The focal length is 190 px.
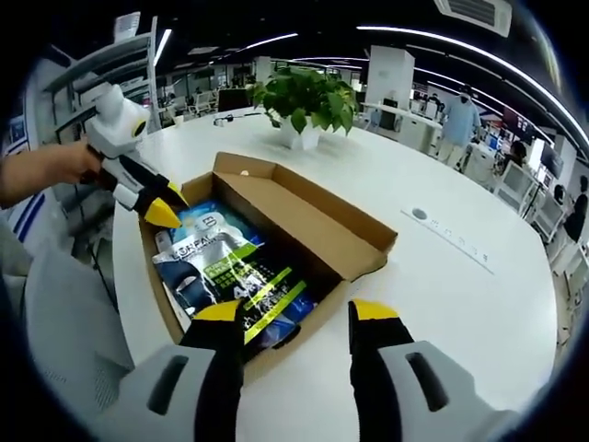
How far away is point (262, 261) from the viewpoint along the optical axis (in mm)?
218

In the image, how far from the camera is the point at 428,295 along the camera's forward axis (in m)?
0.23

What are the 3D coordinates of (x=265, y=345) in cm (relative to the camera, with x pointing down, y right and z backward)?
(11.1, -2.6, -14.0)

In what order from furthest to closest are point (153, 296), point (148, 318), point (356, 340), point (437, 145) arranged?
point (437, 145), point (153, 296), point (148, 318), point (356, 340)

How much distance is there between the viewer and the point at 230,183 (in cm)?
29.2

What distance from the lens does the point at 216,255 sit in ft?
0.71

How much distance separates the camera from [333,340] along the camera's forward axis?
0.20m

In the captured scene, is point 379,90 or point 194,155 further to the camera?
point 379,90

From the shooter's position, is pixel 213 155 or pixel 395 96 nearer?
pixel 213 155

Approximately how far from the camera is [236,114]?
50.16 inches

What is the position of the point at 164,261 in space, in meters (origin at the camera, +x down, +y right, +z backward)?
(0.053, -0.159, -0.192)

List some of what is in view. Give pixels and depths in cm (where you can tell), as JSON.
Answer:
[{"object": "potted green plant", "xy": [303, 102], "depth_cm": 50.3}, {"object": "open brown cardboard shoe box", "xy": [317, 226]}, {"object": "white table", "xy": [460, 276]}, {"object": "small round port", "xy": [419, 214], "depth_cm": 39.3}]

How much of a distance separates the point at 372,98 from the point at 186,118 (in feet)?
16.91

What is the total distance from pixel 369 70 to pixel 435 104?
207.3cm

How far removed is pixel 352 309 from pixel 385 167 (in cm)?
60.0

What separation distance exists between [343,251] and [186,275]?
0.18 m

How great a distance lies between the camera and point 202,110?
420.5cm

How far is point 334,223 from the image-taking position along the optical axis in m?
0.33
